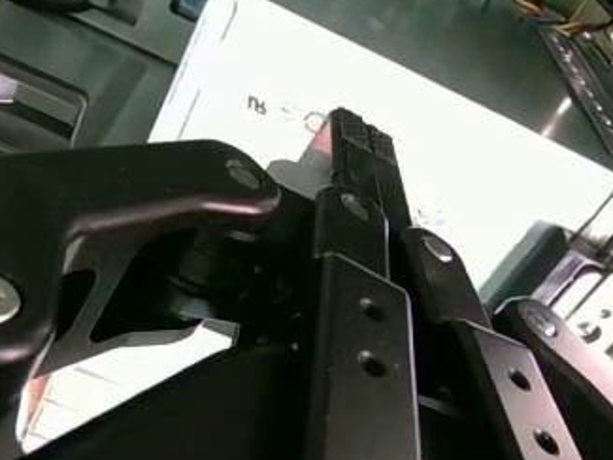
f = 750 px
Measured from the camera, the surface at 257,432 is 7.8 centimeters away.
